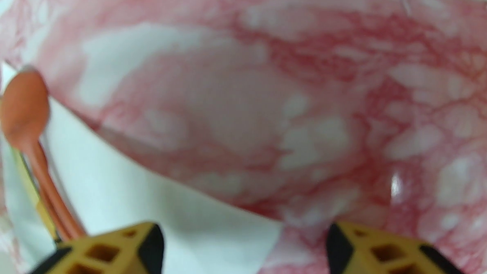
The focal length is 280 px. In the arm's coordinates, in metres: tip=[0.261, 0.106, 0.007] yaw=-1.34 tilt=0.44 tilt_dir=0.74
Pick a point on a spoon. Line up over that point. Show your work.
Spoon: pixel (24, 108)
Going straight down, the gripper lands at: (256, 228)
Gap right in the image ≈ -0.117 m
Gap up in the image ≈ 0.047 m
Image right, in the arm's axes = (cos(yaw), sin(yaw)) = (cos(-1.34), sin(-1.34)) = (0.229, -0.973)
Image up, in the arm's axes = (-sin(yaw), cos(yaw)) = (0.973, 0.229)
Move = gap right × image right + gap up × image up = -0.117 × (0.229, -0.973) + 0.047 × (0.973, 0.229) = (0.019, 0.125) m
Goal = tip + move = (0.261, 0.106) + (0.019, 0.125) = (0.280, 0.231) m
Length of the move = √(0.019² + 0.125²) = 0.126 m
Lined up already (within 0.02 m)? 0.126 ≥ 0.02, so no
